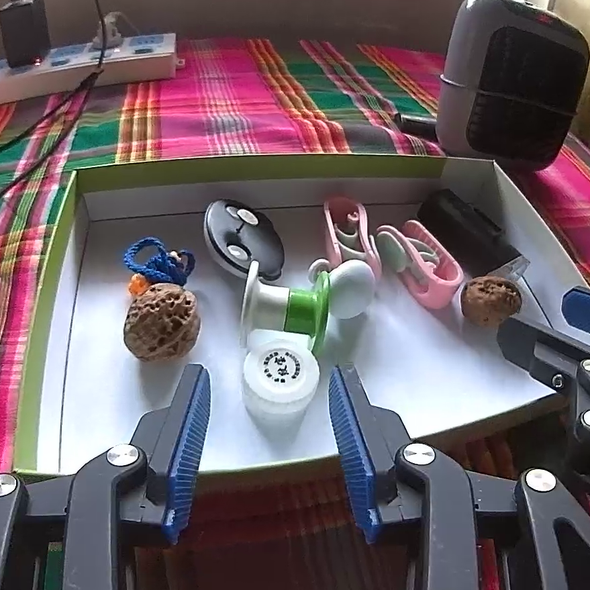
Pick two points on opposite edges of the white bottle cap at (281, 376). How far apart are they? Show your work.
Real size ≈ 2.6 cm
Opposite edges: (243, 376), (319, 376)
Apparent size = 319 − 243 = 76 px
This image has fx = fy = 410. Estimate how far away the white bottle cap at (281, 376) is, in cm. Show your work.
Depth = focal length × real size / apparent size = 410 × 2.6 / 76 = 14.0 cm
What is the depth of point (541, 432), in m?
0.145
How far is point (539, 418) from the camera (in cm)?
14.9
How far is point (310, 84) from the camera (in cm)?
35.8
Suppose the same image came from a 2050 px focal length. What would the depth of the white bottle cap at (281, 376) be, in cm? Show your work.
Depth = focal length × real size / apparent size = 2050 × 2.6 / 76 = 70.1 cm
